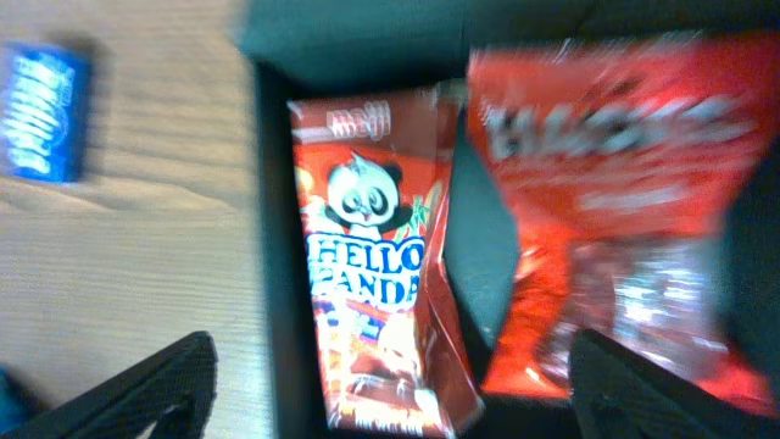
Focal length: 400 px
- Which of the red packet at (x=624, y=129) or the blue packet at (x=46, y=87) does not have the other one to its left, from the camera's view? Answer in JSON.
- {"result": "the blue packet"}
- Sliding the blue packet at (x=46, y=87) toward the red packet at (x=624, y=129)? Push it right or left, as the camera sees it? Answer in JSON.
- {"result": "right"}
